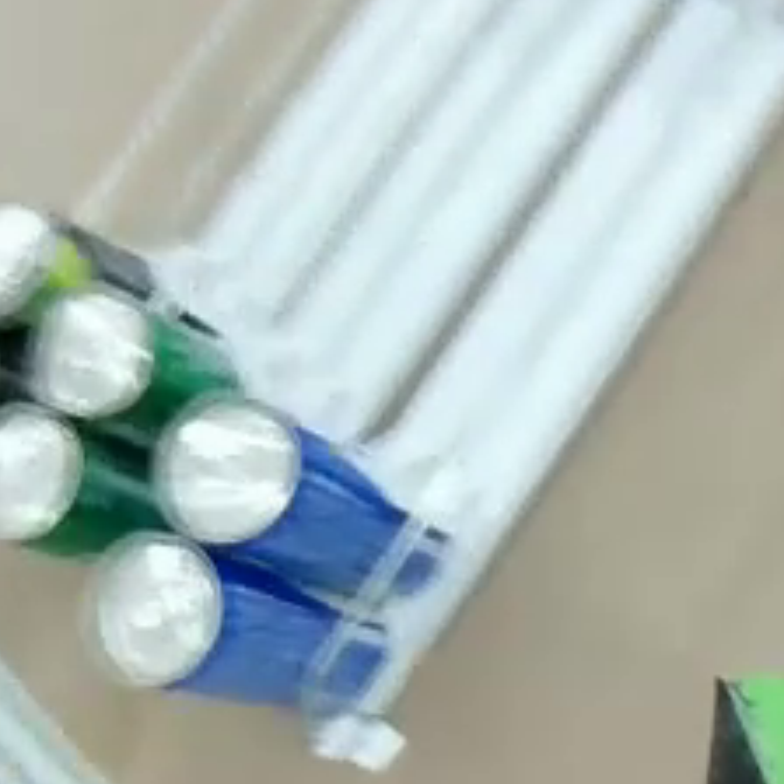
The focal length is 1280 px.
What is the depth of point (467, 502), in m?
0.52
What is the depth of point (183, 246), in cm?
62.8
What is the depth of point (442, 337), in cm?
55.5
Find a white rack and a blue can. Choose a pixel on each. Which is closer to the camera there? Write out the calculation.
White rack: at (470, 194), depth ≈ 56.7 cm
Blue can: at (253, 484), depth ≈ 41.2 cm
Compare the depths: 41.2 < 56.7
Answer: blue can
